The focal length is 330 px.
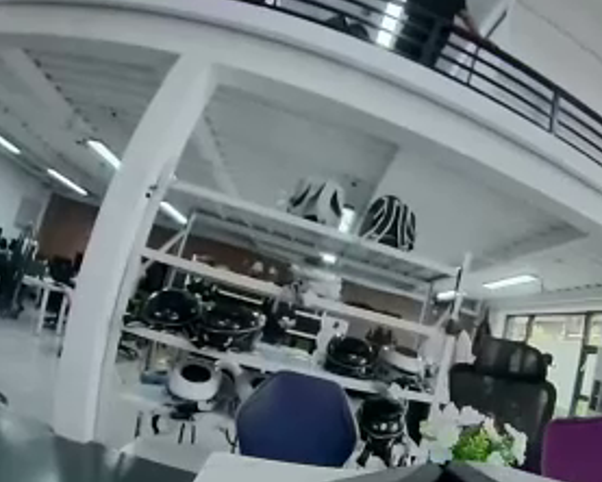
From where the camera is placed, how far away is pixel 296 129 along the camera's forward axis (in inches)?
124.61

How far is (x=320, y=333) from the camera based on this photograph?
250.14 inches

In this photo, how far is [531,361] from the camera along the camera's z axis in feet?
3.489

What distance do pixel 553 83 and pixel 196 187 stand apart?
3050mm

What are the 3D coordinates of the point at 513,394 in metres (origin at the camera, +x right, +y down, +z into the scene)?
(0.822, 0.624, 1.032)

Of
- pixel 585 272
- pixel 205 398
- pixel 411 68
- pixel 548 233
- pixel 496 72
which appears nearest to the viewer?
pixel 205 398

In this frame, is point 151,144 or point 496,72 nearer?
point 151,144

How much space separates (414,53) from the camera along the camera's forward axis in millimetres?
2517

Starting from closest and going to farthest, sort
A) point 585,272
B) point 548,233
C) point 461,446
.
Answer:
point 461,446 < point 548,233 < point 585,272

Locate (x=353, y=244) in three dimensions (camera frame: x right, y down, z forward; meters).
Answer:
(0.312, 0.017, 2.046)

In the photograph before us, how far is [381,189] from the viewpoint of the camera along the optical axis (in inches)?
128.48

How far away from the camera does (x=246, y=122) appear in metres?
3.369

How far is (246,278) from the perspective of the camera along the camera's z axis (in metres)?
1.991

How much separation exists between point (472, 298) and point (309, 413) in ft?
15.096

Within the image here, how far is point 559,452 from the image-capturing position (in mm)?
137

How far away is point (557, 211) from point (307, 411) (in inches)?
92.07

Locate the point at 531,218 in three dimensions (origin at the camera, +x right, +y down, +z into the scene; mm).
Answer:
(2245, -314, 2756)

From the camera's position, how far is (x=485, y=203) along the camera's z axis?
2912mm

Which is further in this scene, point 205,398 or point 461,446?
point 205,398

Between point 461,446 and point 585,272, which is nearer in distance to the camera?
point 461,446

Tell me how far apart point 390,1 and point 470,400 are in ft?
10.085

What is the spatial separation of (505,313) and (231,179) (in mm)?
4914

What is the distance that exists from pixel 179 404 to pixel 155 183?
1263 millimetres
